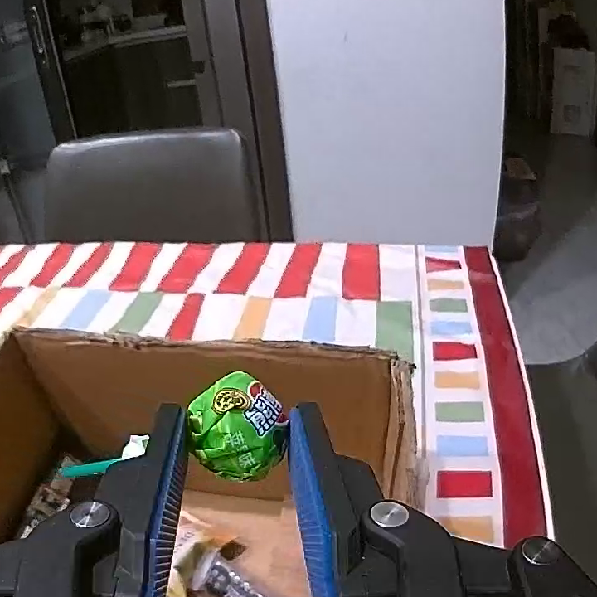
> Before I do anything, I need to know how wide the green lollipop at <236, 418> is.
The green lollipop at <236, 418>: about 2.5 cm.
